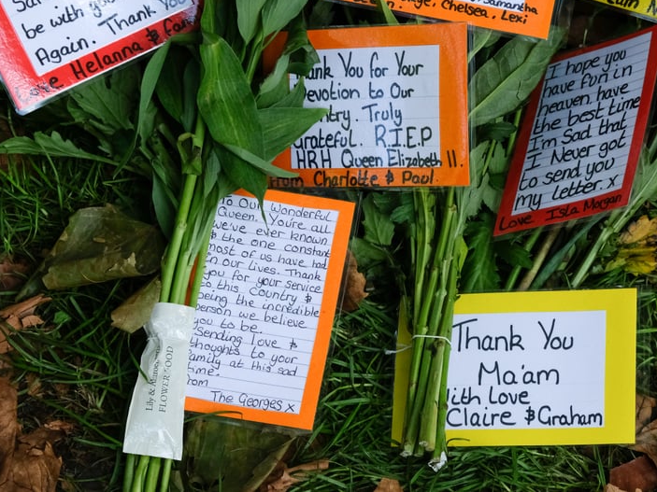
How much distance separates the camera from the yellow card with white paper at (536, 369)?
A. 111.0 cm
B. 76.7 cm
A
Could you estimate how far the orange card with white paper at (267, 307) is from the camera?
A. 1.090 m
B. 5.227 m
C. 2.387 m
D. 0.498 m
A
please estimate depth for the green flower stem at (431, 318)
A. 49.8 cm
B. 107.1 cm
B
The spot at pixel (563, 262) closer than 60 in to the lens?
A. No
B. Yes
B
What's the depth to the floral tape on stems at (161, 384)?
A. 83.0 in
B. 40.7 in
B
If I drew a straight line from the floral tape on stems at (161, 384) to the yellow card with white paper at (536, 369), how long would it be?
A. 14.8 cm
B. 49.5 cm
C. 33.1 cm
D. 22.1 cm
C
